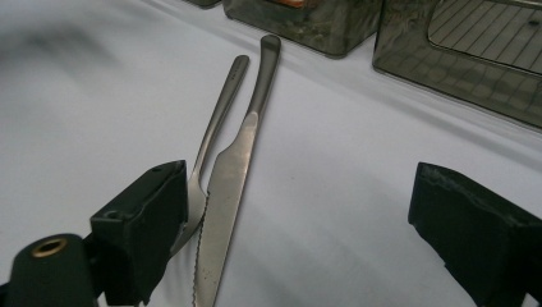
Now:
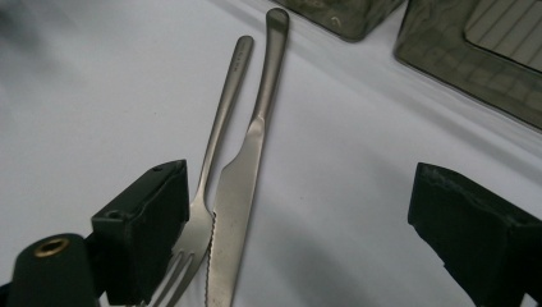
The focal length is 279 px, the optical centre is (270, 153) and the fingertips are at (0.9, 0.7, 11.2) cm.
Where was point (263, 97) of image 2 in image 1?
[257, 98]
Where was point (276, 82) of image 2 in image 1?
[269, 87]
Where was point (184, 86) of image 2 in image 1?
[185, 93]
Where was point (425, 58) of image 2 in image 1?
[400, 67]
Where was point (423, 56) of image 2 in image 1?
[399, 66]
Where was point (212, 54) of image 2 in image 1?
[212, 69]
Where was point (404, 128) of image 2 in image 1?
[386, 120]
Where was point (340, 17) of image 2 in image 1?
[324, 37]
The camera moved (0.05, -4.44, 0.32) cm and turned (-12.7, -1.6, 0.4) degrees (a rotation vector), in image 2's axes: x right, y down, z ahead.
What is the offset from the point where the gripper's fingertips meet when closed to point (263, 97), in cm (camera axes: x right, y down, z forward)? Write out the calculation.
In image 1: (257, 98)
Lens distortion: small
With the camera's turn undone = (257, 98) rotated by (12.7, 1.6, -0.4) degrees = (264, 30)
Parallax in y = 30 - 97 = -67 px
Pixels from centre = 30 - 153 = -123 px
Depth = (focal length × move down - pixels from centre × move ahead) / parallax = (279 × (-4.44) - (-123) × 0.32) / (-67) = (-1238.76 - (-39.36)) / (-67) = -1199.4 / (-67) = 17.9 cm
Right of the camera = (x - centre x) × depth / focal length = (263 - 270) × 17.9 / 279 = -0.4 cm
Down from the camera = (y - centre y) × depth / focal length = (97 - 153) × 17.9 / 279 = -3.6 cm
Offset = (right, down, depth) - fingertips = (-0.4, -3.6, 17.9) - (0.9, 0.7, 11.2) = (-1.3, -4.3, 6.7) cm
Is that point where the fingertips would close? no
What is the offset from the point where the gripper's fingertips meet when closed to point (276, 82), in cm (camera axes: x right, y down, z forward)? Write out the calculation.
In image 1: (269, 87)
Lens distortion: small
With the camera's turn undone = (269, 87) rotated by (12.7, 1.6, -0.4) degrees = (276, 17)
Parallax in y = 17 - 82 = -65 px
Pixels from centre = 17 - 153 = -136 px
Depth = (focal length × move down - pixels from centre × move ahead) / parallax = (279 × (-4.44) - (-136) × 0.32) / (-65) = (-1238.76 - (-43.52)) / (-65) = -1195.24 / (-65) = 18.4 cm
Right of the camera = (x - centre x) × depth / focal length = (276 - 270) × 18.4 / 279 = 0.4 cm
Down from the camera = (y - centre y) × depth / focal length = (82 - 153) × 18.4 / 279 = -4.7 cm
Offset = (right, down, depth) - fingertips = (0.4, -4.7, 18.4) - (0.9, 0.7, 11.2) = (-0.5, -5.4, 7.2) cm
Is that point where the fingertips would close? no
